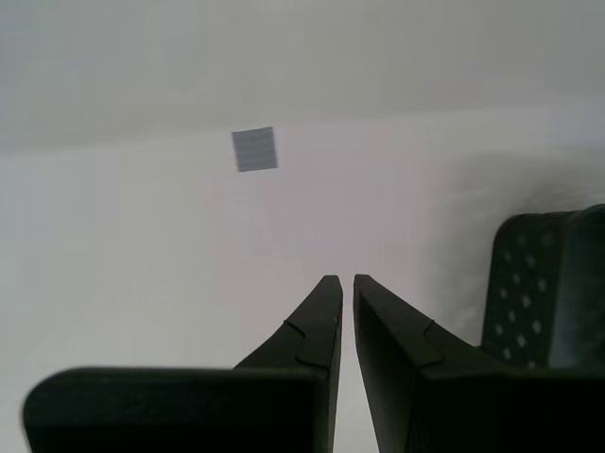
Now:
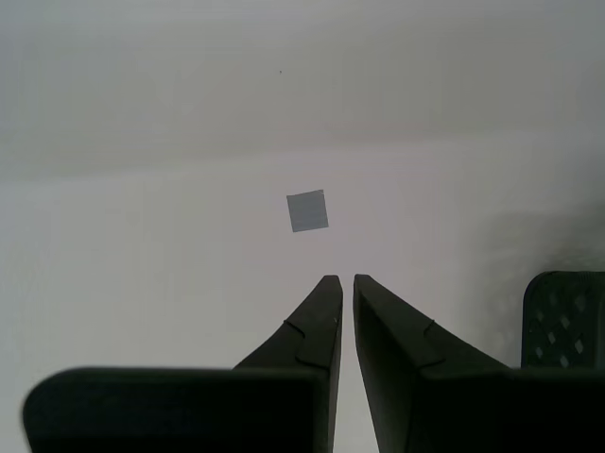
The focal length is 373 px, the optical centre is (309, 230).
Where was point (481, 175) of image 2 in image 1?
[448, 108]
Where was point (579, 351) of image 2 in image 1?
[542, 289]
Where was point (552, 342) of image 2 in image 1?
[517, 282]
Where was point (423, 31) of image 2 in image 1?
out of view
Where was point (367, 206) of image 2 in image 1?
[322, 143]
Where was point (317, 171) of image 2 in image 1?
[265, 105]
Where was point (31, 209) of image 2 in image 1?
out of view
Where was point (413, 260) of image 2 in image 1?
[373, 201]
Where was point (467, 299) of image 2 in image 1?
[432, 242]
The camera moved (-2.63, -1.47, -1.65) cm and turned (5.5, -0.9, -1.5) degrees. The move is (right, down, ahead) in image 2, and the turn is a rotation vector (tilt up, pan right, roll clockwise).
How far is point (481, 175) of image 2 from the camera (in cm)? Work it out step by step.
In image 1: (448, 108)
Lens distortion: small
With the camera's turn undone = (448, 108) rotated by (-5.5, 0.9, 1.5) degrees = (454, 150)
Shift in x = 454 − 481 = -27 px
Pixels from centre = 454 − 309 = 145 px
Depth = (focal length × move right − pixels from centre × move ahead) / shift = (373 × (-2.63) − 145 × (-1.65)) / (-27) = (-980.99 − (-239.25)) / (-27) = -741.74 / (-27) = 27.5 cm
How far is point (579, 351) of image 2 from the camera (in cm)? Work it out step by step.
In image 1: (542, 289)
Lens distortion: small
With the camera's turn undone = (542, 289) rotated by (-5.5, 0.9, 1.5) degrees = (553, 334)
Shift in x = 553 − 579 = -26 px
Pixels from centre = 553 − 309 = 244 px
Depth = (focal length × move right − pixels from centre × move ahead) / shift = (373 × (-2.63) − 244 × (-1.65)) / (-26) = (-980.99 − (-402.6)) / (-26) = -578.39 / (-26) = 22.2 cm
